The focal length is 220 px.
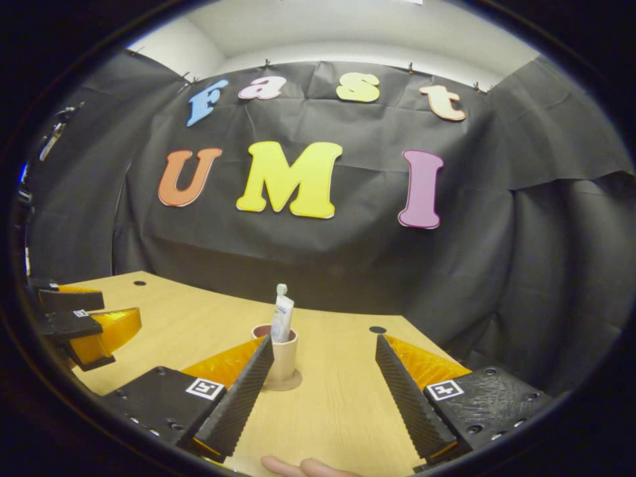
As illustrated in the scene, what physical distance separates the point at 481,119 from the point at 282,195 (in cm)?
96.5

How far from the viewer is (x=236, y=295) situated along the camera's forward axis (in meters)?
0.73

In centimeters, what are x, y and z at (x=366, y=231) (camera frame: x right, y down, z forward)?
(15.6, -2.6, 67.9)

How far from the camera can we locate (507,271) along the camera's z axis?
576mm

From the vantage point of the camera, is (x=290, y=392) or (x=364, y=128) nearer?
(x=290, y=392)

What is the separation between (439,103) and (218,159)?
1011 mm

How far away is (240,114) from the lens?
0.79 meters

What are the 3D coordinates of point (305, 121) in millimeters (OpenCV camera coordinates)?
(-57, -551, 761)

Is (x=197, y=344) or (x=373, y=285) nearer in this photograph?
(x=197, y=344)

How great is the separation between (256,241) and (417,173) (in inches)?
24.32

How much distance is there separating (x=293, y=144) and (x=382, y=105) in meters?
0.45

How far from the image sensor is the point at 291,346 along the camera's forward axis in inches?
11.77

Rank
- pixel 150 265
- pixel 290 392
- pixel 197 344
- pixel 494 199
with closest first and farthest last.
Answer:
pixel 290 392
pixel 197 344
pixel 494 199
pixel 150 265

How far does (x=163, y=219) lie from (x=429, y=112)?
127.5 centimetres

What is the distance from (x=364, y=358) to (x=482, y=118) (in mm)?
1132

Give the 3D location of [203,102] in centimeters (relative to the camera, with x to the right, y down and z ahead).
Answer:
(-66.3, -88.1, 83.2)

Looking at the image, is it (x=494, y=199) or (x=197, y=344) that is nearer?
(x=197, y=344)

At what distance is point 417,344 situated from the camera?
463 millimetres

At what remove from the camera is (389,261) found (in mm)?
681

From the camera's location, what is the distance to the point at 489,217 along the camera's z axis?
607mm

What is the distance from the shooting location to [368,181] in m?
0.69

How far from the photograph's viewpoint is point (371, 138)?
0.71 metres

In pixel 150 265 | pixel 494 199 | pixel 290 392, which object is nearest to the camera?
pixel 290 392
